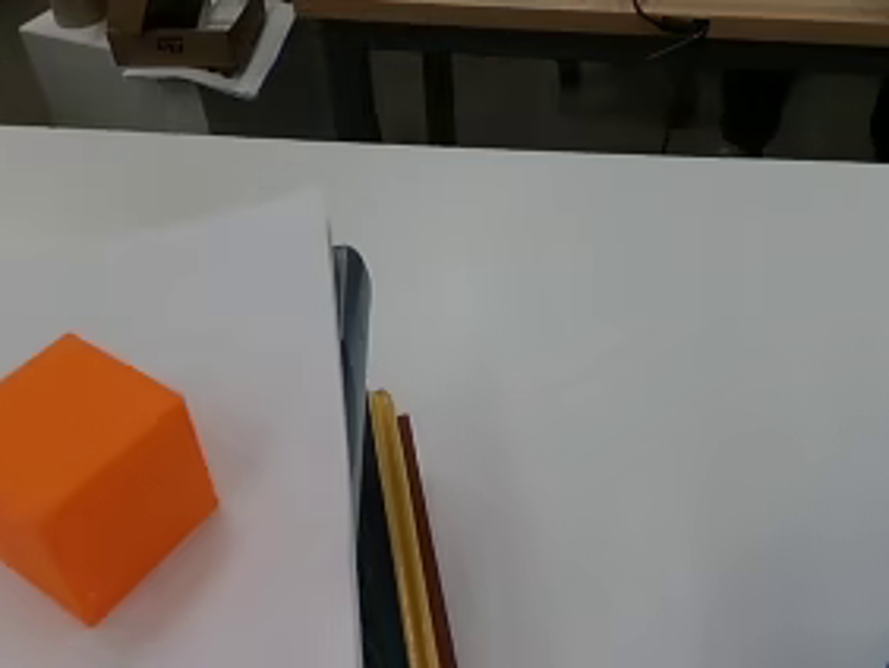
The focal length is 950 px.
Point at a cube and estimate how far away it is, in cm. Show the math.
Pixel: (80, 471)
Edge pixels: (2, 385), (166, 555)
Size in the image = sqrt((166 - 2)^2 + (555 - 385)^2) = 236 px
Physical size ≈ 6.7 cm
Depth = focal length * physical size / size in the image = 950 * 6.7 / 236 = 27.0 cm
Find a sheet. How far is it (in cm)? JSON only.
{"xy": [253, 385], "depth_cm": 32.7}
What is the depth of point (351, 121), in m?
1.377
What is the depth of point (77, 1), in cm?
163.4
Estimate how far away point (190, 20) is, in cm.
156.8
